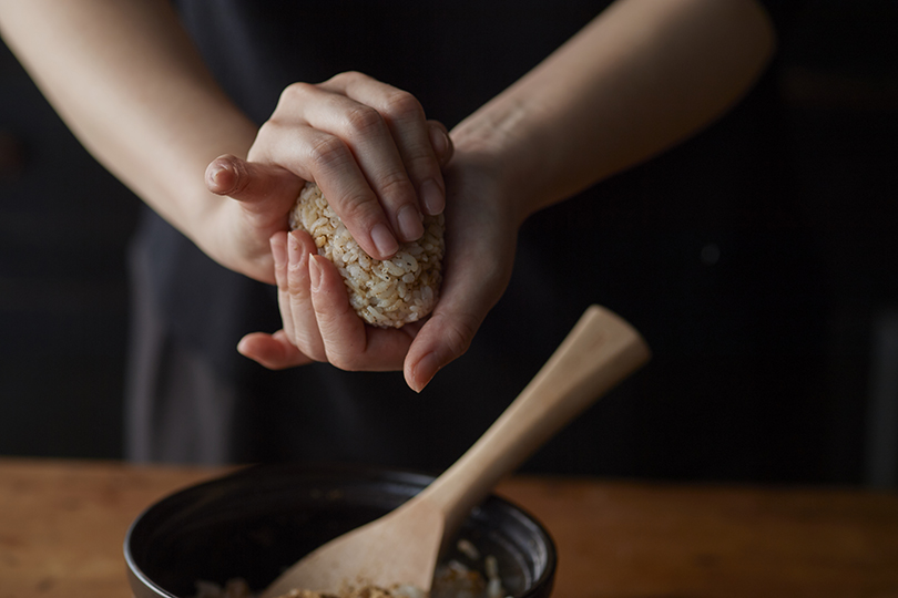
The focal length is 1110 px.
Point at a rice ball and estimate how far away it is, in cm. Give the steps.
Pixel: (371, 275)
Opposite edges: (293, 209), (435, 303)
Span in the image = √((435 - 293)² + (303 - 209)²) = 170 px
Real span ≈ 6.0 cm
Depth = focal length × real span / span in the image = 1110 × 6.0 / 170 = 39.2 cm
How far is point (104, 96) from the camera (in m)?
0.534
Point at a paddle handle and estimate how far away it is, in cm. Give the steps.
Pixel: (540, 410)
Opposite edges: (440, 509), (629, 326)
Span in the image = √((629 - 440)² + (509 - 326)²) = 263 px
Real span ≈ 12.8 cm
Depth = focal length × real span / span in the image = 1110 × 12.8 / 263 = 54.0 cm
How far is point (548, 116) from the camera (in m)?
0.510
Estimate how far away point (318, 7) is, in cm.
61.3
